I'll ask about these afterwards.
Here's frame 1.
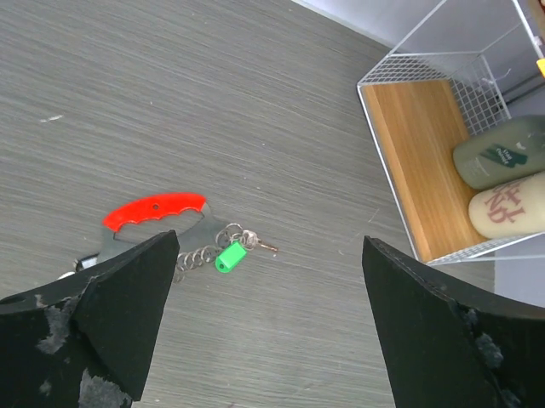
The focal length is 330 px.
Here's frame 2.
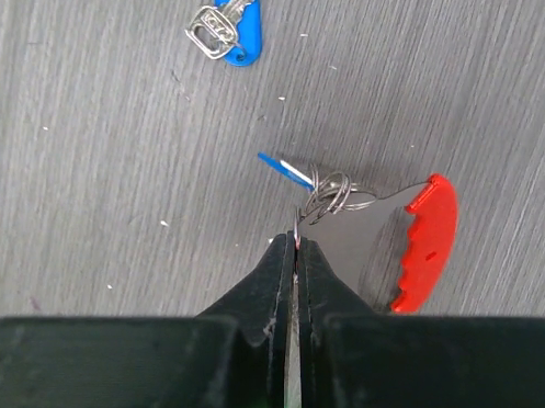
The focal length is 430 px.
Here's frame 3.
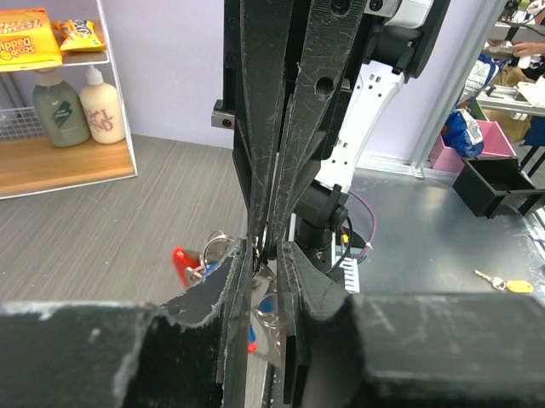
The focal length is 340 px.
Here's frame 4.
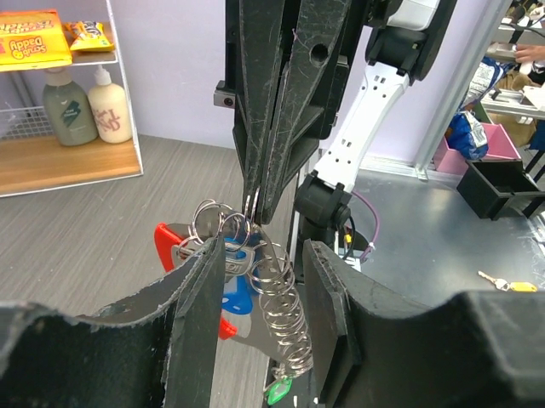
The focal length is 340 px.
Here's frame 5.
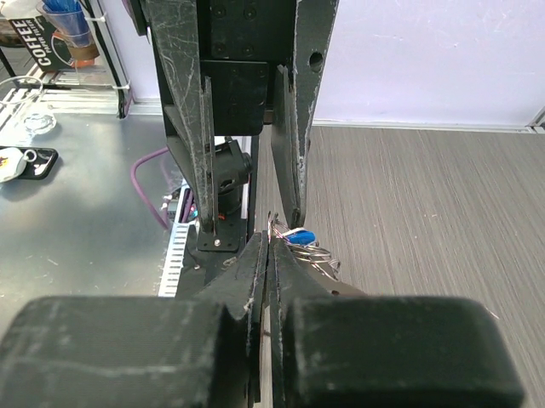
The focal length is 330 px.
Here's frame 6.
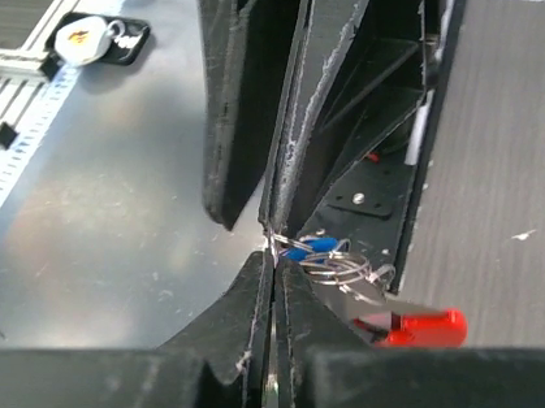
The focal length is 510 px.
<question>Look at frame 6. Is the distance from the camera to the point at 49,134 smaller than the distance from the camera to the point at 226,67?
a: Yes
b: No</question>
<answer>b: No</answer>
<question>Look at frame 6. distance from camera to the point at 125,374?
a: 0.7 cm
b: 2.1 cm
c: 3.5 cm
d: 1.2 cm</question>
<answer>c: 3.5 cm</answer>
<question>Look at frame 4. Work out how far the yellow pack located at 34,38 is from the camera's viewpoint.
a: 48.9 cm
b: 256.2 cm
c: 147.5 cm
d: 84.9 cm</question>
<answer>a: 48.9 cm</answer>
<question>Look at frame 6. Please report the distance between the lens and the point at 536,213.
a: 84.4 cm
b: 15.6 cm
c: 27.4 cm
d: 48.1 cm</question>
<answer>d: 48.1 cm</answer>
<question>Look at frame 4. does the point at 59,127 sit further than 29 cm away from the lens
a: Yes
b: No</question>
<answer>a: Yes</answer>
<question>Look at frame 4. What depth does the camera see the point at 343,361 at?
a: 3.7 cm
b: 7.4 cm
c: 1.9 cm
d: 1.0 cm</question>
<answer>b: 7.4 cm</answer>
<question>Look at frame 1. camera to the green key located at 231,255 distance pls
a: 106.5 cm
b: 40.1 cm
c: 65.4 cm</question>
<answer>b: 40.1 cm</answer>
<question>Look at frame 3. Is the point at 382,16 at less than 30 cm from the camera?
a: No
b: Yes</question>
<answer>b: Yes</answer>
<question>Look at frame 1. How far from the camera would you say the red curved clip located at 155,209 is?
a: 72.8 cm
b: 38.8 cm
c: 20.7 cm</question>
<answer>b: 38.8 cm</answer>
